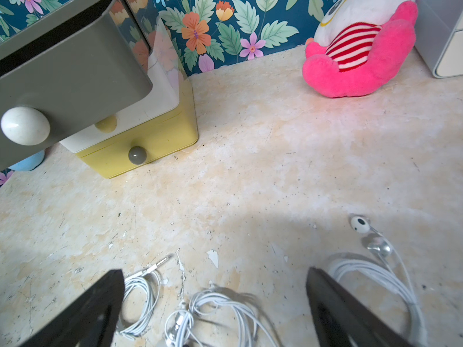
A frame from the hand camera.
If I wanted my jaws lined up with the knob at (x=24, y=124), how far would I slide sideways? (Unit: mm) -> left 146
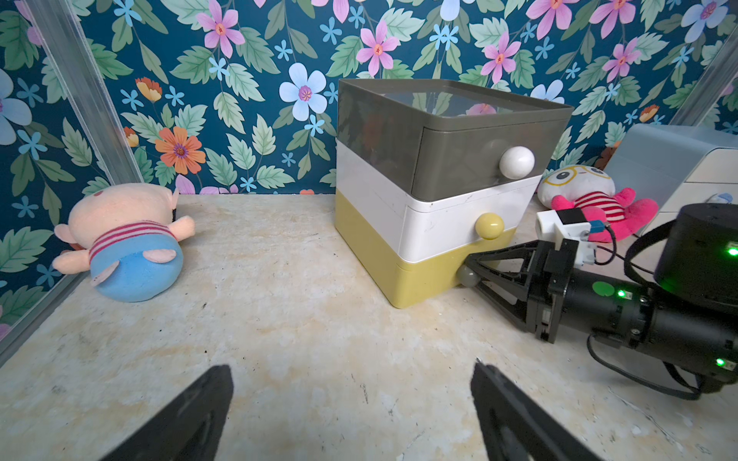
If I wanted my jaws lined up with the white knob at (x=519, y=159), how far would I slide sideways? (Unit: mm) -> right 150
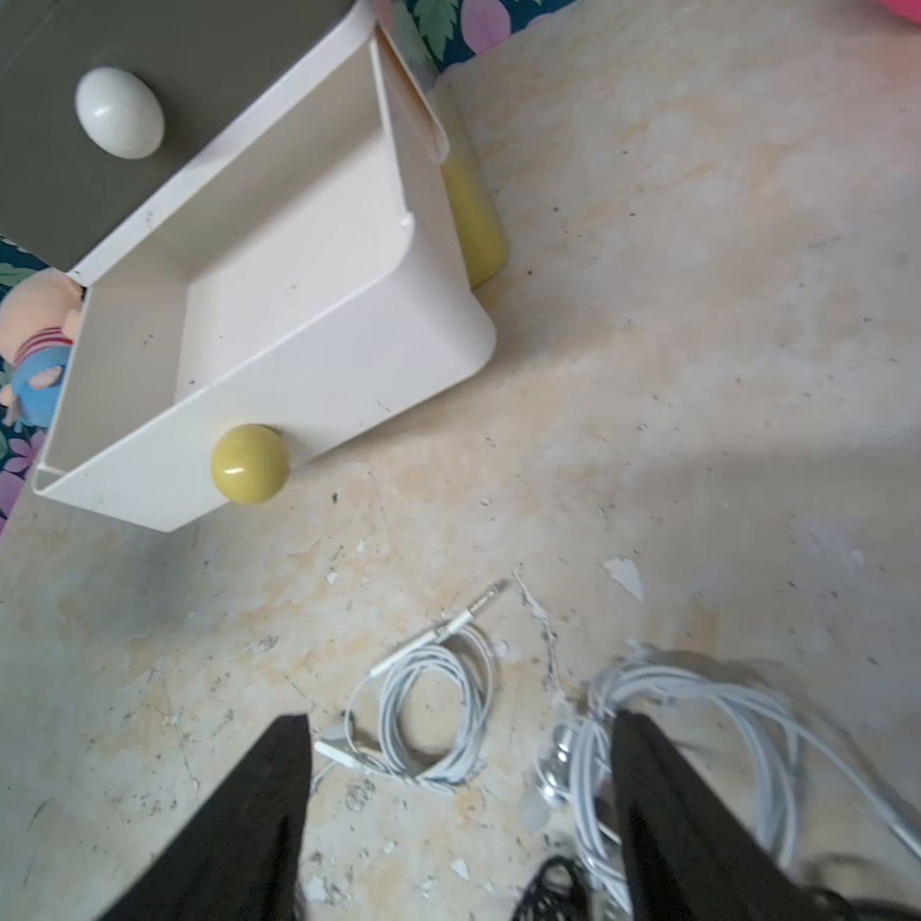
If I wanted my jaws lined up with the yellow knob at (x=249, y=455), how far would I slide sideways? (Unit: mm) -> left 73
